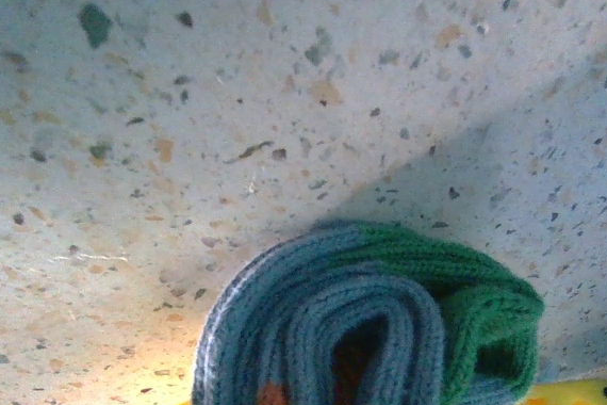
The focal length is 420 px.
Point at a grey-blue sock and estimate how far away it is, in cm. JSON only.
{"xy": [325, 360], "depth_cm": 6.4}
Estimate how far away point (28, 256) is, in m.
0.063
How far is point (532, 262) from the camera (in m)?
0.104
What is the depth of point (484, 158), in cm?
7.7
